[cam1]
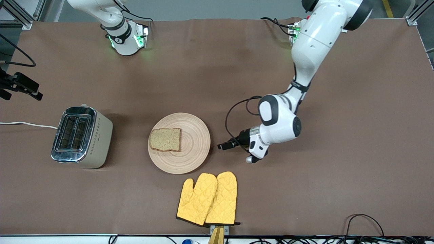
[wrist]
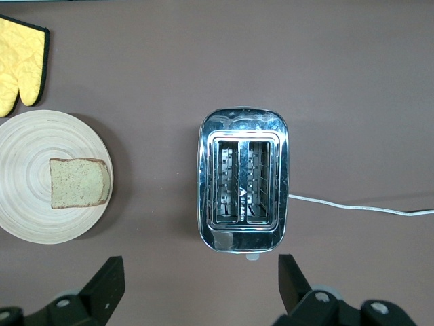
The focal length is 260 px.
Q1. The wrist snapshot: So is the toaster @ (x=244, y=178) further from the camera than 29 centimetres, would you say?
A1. yes

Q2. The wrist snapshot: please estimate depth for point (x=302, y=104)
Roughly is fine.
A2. approximately 61 centimetres

